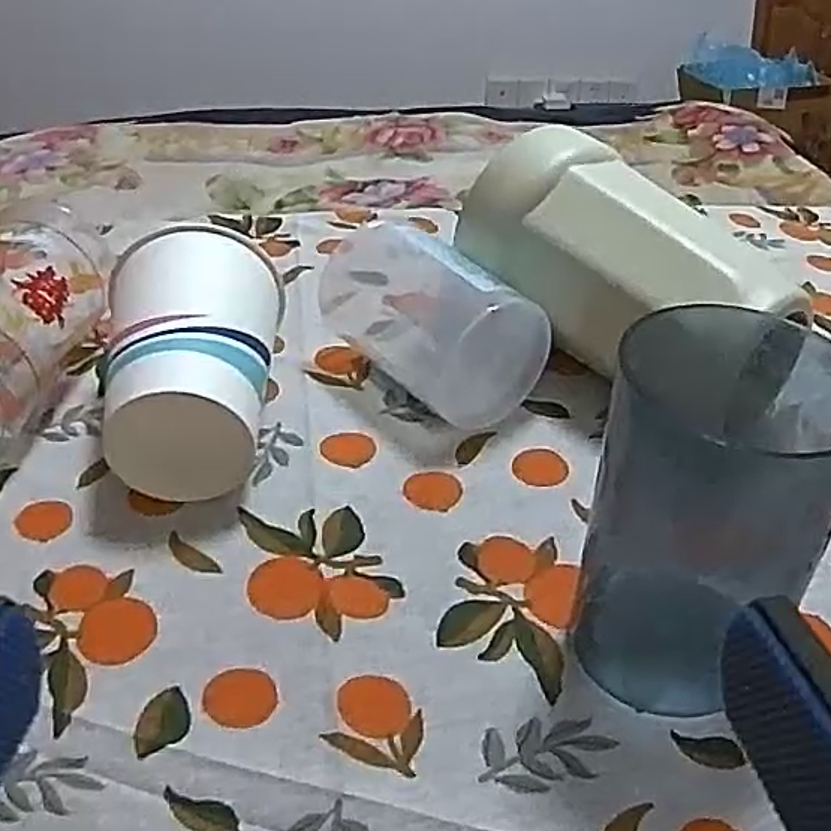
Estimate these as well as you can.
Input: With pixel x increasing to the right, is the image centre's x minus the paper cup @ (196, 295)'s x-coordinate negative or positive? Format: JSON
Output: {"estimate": "positive"}
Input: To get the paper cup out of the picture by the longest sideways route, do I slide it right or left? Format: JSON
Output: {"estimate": "right"}
